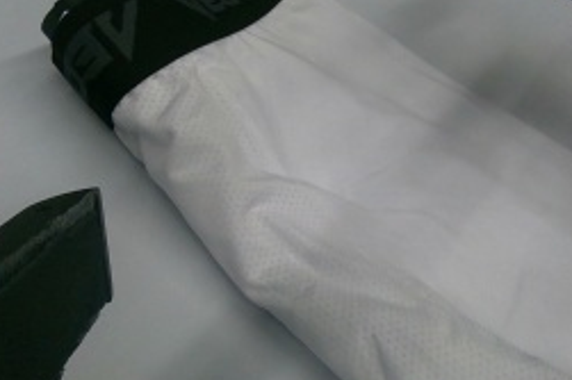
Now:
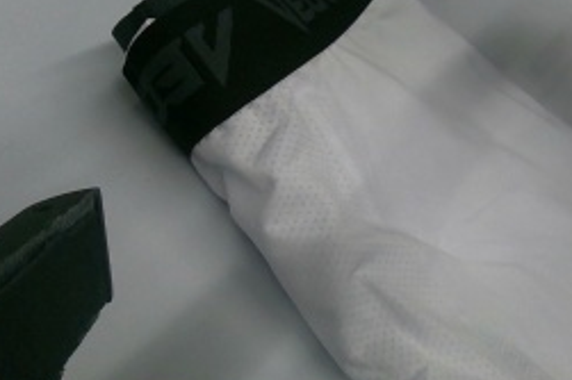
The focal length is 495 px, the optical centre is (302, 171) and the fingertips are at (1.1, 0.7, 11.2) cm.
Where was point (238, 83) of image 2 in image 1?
[143, 58]
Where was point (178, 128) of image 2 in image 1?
[99, 102]
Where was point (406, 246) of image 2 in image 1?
[306, 192]
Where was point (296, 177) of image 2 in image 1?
[194, 130]
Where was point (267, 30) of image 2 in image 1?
[172, 16]
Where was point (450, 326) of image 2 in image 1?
[342, 253]
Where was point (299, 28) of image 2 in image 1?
[205, 16]
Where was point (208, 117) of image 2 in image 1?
[118, 86]
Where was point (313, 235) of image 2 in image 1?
[210, 177]
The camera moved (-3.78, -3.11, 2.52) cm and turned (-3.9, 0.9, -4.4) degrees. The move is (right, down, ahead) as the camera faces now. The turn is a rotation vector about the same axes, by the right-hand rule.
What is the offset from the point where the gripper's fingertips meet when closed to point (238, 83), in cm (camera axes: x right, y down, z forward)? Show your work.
In image 1: (143, 58)
Lens distortion: small
With the camera's turn undone = (143, 58) rotated by (3.9, -0.9, 4.4) degrees = (142, 9)
Parallax in x = 142 - 238 = -96 px
Pixels from centre = 142 - 302 = -160 px
Depth = (focal length × move right - pixels from centre × move ahead) / parallax = (495 × (-3.78) - (-160) × 2.52) / (-96) = (-1871.1 - (-403.2)) / (-96) = -1467.9 / (-96) = 15.3 cm
Right of the camera = (x - centre x) × depth / focal length = (238 - 302) × 15.3 / 495 = -2.0 cm
Down from the camera = (y - centre y) × depth / focal length = (83 - 171) × 15.3 / 495 = -2.7 cm
Offset = (right, down, depth) - fingertips = (-2.0, -2.7, 15.3) - (1.1, 0.7, 11.2) = (-3.1, -3.4, 4.1) cm
Is that point where the fingertips would close? no
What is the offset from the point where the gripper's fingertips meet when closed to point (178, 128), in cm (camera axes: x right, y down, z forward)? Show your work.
In image 1: (99, 102)
Lens distortion: small
With the camera's turn undone = (99, 102) rotated by (3.9, -0.9, 4.4) degrees = (94, 51)
Parallax in x = 94 - 178 = -84 px
Pixels from centre = 94 - 302 = -208 px
Depth = (focal length × move right - pixels from centre × move ahead) / parallax = (495 × (-3.78) - (-208) × 2.52) / (-84) = (-1871.1 - (-524.16)) / (-84) = -1346.94 / (-84) = 16.0 cm
Right of the camera = (x - centre x) × depth / focal length = (178 - 302) × 16.0 / 495 = -4.0 cm
Down from the camera = (y - centre y) × depth / focal length = (128 - 171) × 16.0 / 495 = -1.4 cm
Offset = (right, down, depth) - fingertips = (-4.0, -1.4, 16.0) - (1.1, 0.7, 11.2) = (-5.1, -2.1, 4.8) cm
Is that point where the fingertips would close? no
